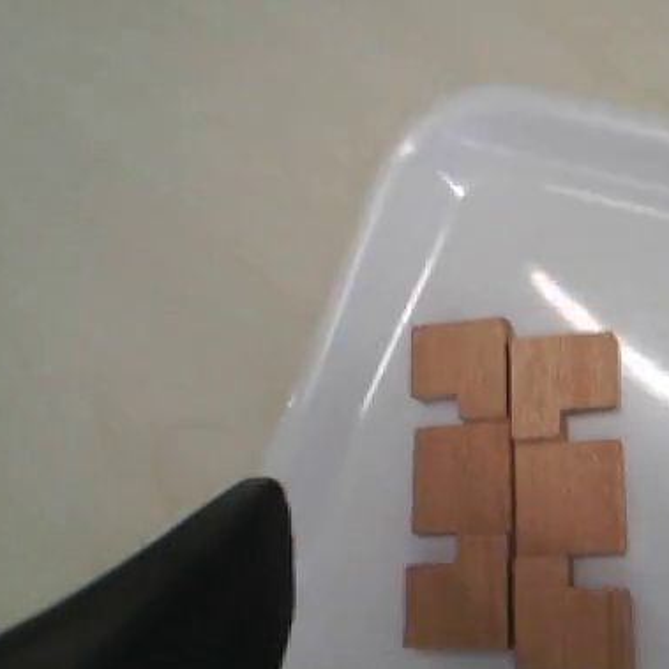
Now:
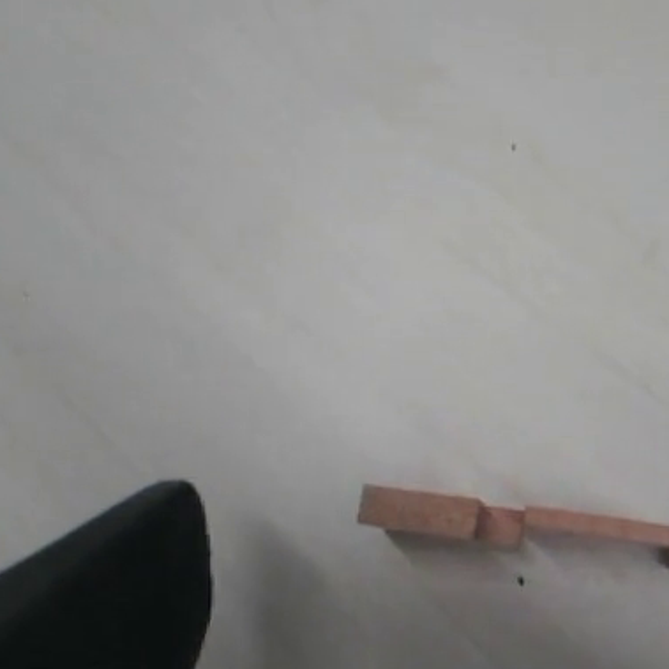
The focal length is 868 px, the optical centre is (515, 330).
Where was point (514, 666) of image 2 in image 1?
out of view
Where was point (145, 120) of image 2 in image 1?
out of view
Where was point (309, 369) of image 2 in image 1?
out of view
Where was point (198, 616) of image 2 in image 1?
on the gripper
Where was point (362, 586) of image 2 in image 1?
out of view
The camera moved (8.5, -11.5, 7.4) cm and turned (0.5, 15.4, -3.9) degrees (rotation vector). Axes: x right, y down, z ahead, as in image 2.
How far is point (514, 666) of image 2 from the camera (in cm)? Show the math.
Match in image 1: out of view, so can't triangulate
Estimated depth ≈ 15.0 cm
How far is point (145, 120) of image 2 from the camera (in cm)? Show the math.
Match in image 1: out of view, so can't triangulate
Estimated depth ≈ 18.0 cm
